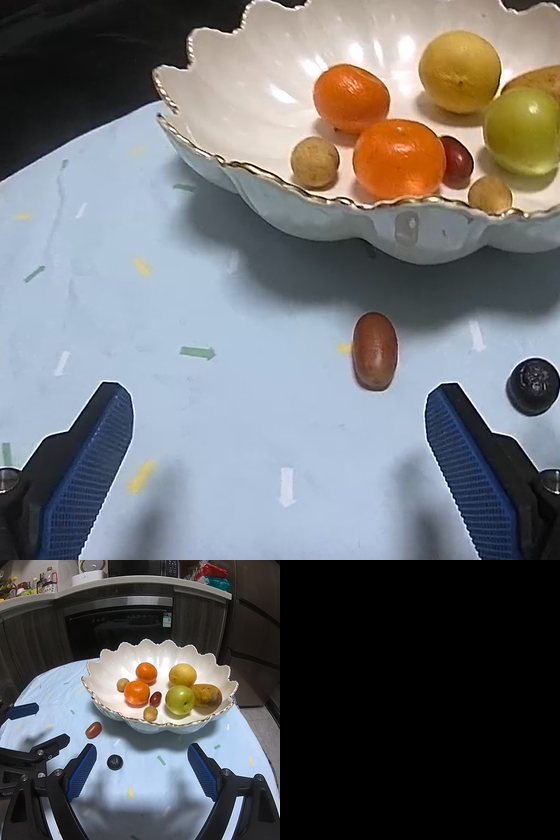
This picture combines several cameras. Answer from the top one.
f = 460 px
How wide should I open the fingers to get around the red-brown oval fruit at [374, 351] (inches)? ~0.7 in
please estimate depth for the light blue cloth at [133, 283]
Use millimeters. ~227 mm
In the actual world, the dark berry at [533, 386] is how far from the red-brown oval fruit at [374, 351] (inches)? ~2.5 in
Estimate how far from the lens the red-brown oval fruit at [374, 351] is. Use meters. ~0.169 m
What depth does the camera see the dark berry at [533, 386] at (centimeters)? ~15.0 cm
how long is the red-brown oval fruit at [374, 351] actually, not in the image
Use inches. ~1.2 in
